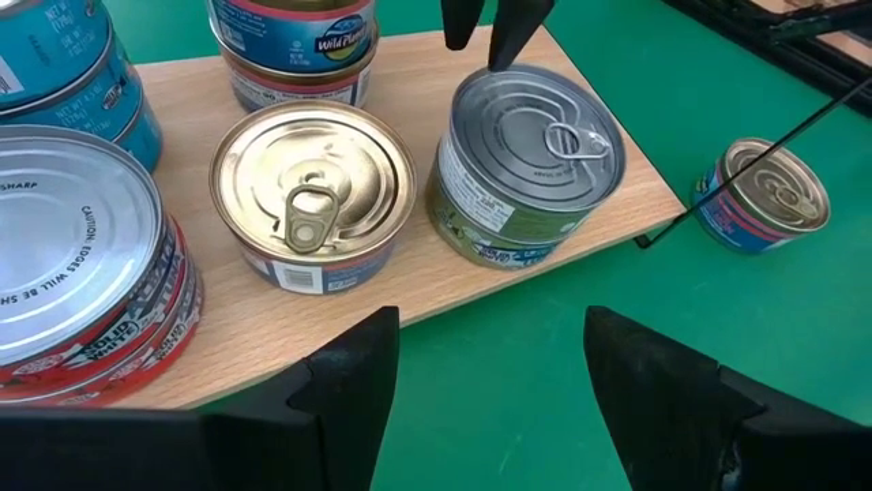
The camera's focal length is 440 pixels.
<question>Suppose the lens faces south horizontally: is the red-labelled tin at <79, 359> more to the east or west of the image centre? Return JSON.</question>
<answer>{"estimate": "east"}</answer>
<question>Where would you grab the silver-lidded tin at <83, 220>, its right or left side, to pull it in toward the middle of the image? Return JSON.</question>
<answer>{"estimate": "right"}</answer>
